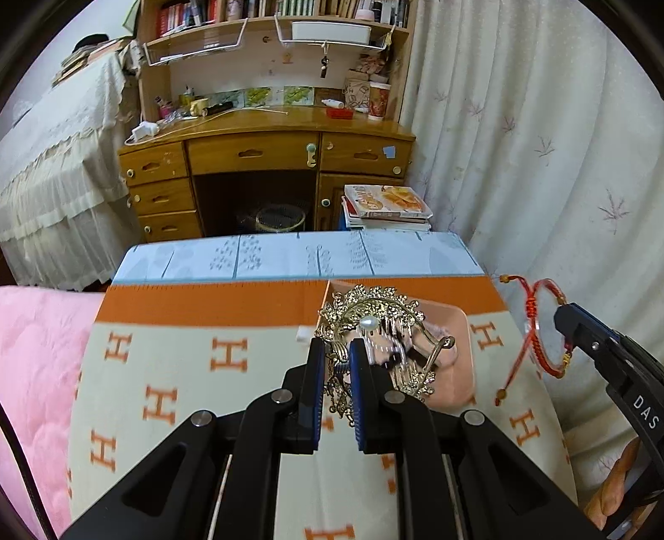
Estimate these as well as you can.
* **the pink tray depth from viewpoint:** 0.262 m.
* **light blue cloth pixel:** [291, 257]
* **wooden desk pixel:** [258, 152]
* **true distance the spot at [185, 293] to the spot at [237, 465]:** 0.344 m.
